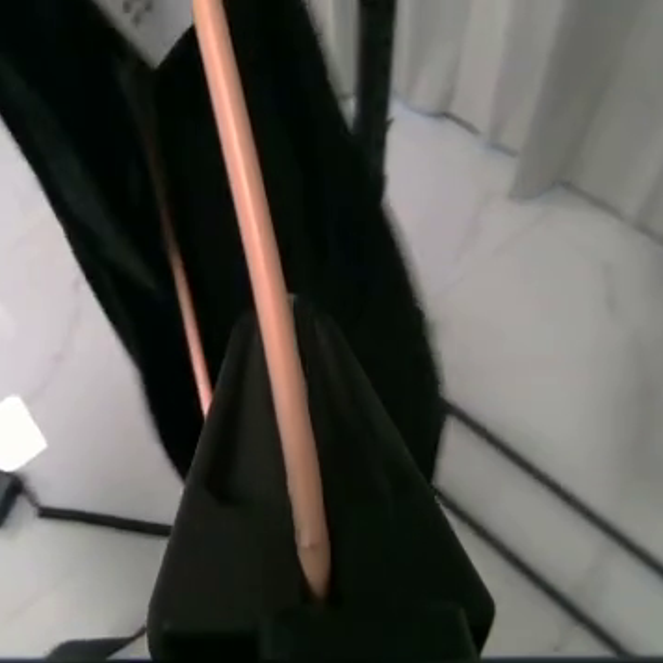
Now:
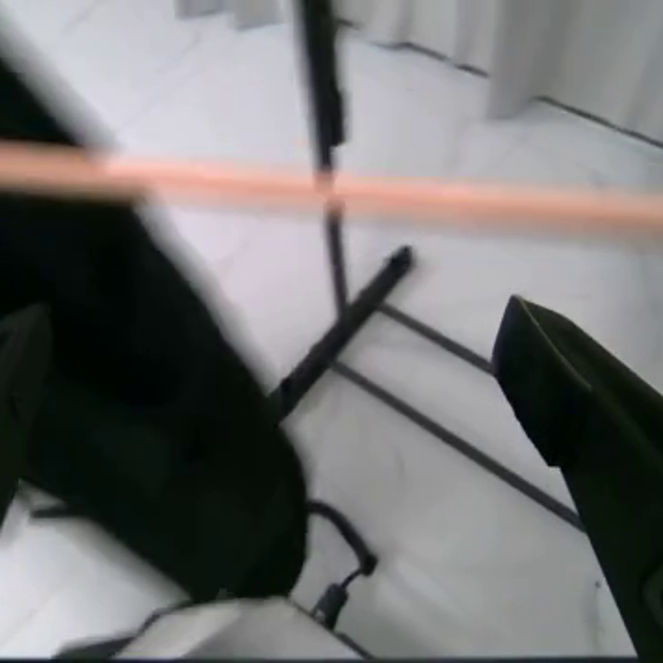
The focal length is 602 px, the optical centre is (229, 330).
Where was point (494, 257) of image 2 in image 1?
[502, 329]
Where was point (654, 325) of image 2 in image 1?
[642, 416]
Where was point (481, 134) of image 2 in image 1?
[504, 210]
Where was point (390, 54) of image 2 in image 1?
[430, 122]
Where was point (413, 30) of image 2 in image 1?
[453, 102]
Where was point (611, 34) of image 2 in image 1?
[636, 139]
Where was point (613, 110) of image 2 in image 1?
[628, 205]
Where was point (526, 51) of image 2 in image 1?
[556, 141]
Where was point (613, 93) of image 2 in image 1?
[632, 192]
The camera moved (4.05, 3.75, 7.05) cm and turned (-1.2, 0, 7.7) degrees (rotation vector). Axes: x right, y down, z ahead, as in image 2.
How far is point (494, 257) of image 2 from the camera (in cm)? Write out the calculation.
In image 1: (502, 329)
Lens distortion: small
Corrected for the turn = (502, 329) rotated by (1.2, 0, -7.7) degrees = (499, 280)
Shift in y = 280 - 257 = 23 px
Pixels from centre = 280 - 330 = -50 px
Depth = (focal length * move down - pixels from centre * move ahead) / shift = (602 * 3.75 - (-50) * 7.05) / 23 = (2257.5 - (-352.5)) / 23 = 2610 / 23 = 113.5 cm
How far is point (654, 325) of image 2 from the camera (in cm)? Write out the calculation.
In image 1: (642, 416)
Lens distortion: too large to triangulate
Depth: about 99.1 cm
